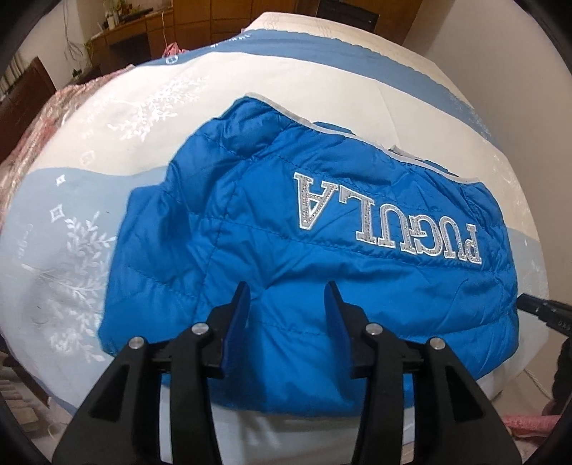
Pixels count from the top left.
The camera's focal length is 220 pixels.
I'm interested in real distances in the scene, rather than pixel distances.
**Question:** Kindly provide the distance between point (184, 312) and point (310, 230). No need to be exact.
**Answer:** 10 cm

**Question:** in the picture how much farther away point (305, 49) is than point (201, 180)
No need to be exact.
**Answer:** 27 cm

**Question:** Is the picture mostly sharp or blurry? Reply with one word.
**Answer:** Sharp

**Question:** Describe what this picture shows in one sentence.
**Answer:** A bright blue garment with large pale lettering lies on a bed or table with a white and blue-grey patterned cover, with black gripper fingers reaching in from the bottom of the view.

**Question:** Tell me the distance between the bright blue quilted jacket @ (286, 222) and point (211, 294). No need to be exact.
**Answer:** 7 cm

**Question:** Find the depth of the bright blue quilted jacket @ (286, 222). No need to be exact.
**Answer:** 15 cm

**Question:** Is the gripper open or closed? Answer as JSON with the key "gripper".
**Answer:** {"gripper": "open"}

